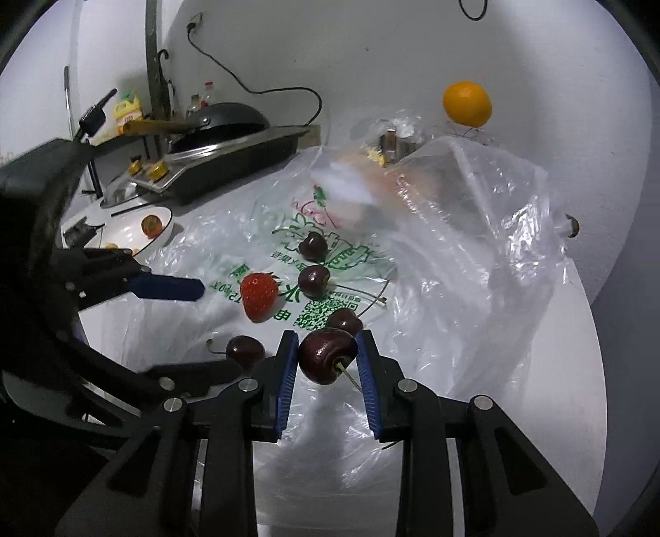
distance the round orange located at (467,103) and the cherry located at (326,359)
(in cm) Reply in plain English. The Euclidean distance from the round orange to the cherry measures 45.9 cm.
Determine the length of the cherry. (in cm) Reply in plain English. Measured end to end, the cherry is approximately 2.8 cm.
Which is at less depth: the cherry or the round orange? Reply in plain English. In the comparison between the cherry and the round orange, the closer to the camera is the cherry.
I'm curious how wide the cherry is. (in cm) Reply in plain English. The real-world width of the cherry is close to 1.9 cm.
